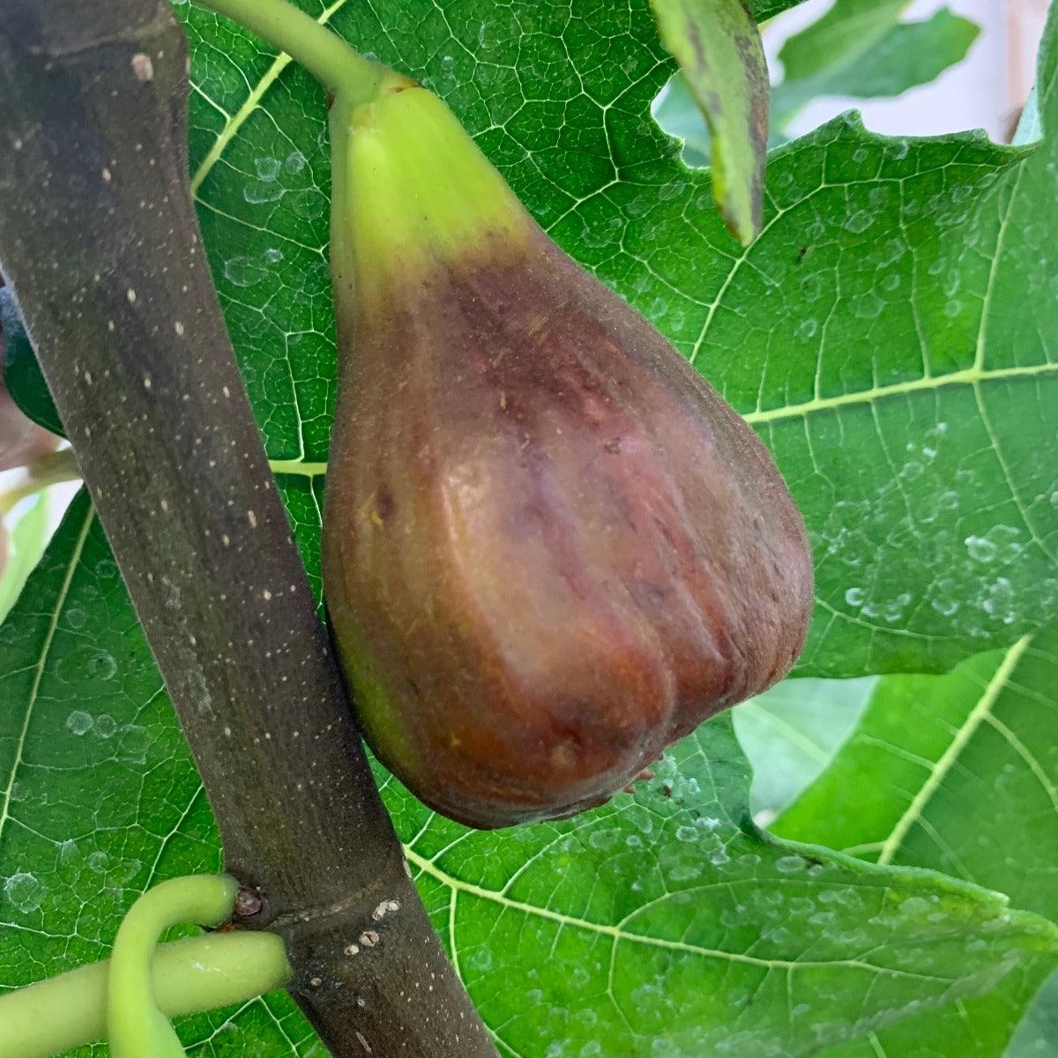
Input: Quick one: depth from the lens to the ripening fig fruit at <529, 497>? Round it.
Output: Approx. 15 cm
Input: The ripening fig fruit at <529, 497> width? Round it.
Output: Approx. 4 cm
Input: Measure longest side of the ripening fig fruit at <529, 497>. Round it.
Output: Approx. 6 cm
